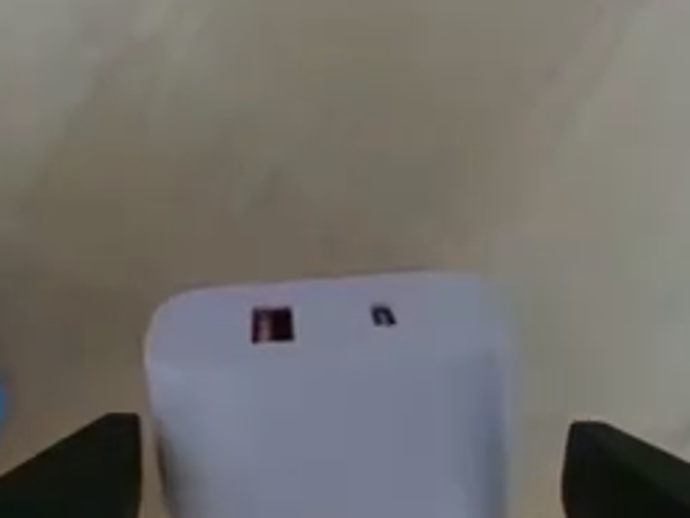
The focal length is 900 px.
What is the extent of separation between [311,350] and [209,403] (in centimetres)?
1.2

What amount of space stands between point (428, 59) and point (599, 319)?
0.043m

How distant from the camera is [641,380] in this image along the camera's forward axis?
128 millimetres

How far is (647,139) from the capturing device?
4.60 inches

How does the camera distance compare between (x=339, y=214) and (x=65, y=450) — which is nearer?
(x=65, y=450)

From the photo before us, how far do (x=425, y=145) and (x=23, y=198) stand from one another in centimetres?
5.1

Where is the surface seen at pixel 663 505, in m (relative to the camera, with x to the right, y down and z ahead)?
(0.029, 0.023, 0.084)

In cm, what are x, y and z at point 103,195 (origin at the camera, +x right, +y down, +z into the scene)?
(-3.1, -0.8, 11.2)

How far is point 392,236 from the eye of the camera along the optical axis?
0.386 ft

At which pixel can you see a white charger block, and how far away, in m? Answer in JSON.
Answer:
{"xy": [328, 472], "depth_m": 0.098}

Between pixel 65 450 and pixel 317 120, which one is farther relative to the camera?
pixel 317 120

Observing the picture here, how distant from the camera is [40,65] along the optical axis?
0.106 metres

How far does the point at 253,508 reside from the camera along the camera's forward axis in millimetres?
98

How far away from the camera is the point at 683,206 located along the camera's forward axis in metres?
0.120

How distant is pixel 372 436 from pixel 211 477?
0.71 inches

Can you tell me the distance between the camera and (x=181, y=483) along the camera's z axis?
0.097m

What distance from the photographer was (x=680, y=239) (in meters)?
0.122
